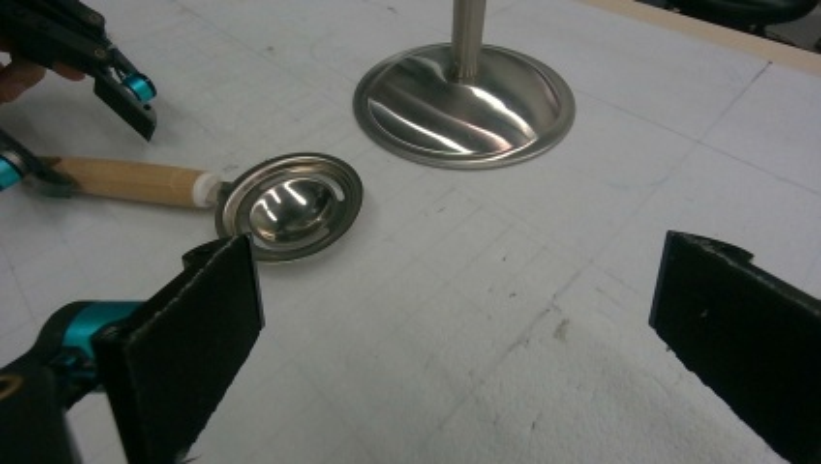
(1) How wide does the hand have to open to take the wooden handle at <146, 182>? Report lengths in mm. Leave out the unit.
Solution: 19
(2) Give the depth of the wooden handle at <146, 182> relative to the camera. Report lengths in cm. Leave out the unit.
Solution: 21.7
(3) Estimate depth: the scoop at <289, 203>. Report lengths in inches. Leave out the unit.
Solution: 8.7
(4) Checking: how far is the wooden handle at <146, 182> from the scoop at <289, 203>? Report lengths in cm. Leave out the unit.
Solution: 7.5
